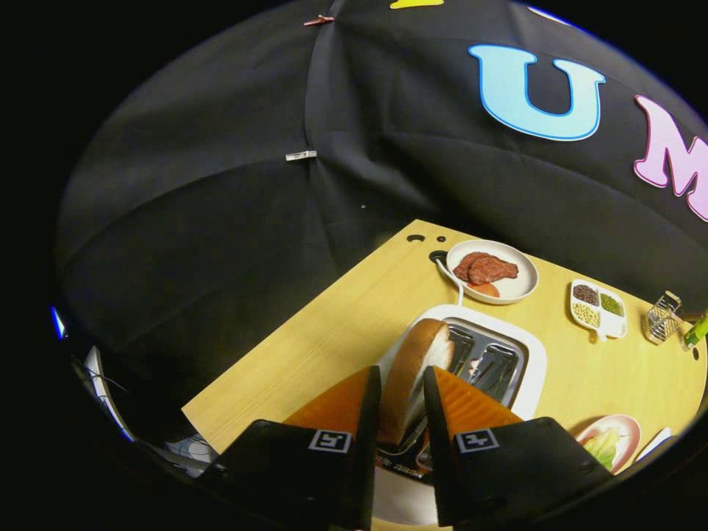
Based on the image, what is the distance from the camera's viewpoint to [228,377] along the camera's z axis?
32.6cm

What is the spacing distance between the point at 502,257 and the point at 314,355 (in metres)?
0.484

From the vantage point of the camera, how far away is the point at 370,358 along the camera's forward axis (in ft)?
1.132

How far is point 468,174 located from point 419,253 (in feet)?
0.913

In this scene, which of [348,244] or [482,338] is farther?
[348,244]

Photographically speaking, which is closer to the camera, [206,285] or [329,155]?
[206,285]

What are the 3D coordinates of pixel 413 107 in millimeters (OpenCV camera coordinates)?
(127, -491, 503)

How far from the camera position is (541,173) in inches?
16.09

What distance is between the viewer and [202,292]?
0.556m

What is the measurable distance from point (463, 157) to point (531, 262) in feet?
1.154

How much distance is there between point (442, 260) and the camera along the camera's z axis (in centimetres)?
54.3

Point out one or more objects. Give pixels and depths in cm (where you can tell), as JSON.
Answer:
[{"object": "green bottle", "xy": [702, 324]}, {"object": "pink plate", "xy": [625, 431]}, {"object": "white toaster", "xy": [529, 369], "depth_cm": 13.3}, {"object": "small wire rack", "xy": [664, 318]}]

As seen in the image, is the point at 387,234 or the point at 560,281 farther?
the point at 387,234

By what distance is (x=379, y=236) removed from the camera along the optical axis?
0.832 meters

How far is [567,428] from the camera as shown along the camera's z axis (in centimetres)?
15.2

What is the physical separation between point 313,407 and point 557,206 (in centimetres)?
65.8

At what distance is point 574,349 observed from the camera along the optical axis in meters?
0.265

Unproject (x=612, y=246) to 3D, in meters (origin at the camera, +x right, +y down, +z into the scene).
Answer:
(0.653, -0.071, 0.350)
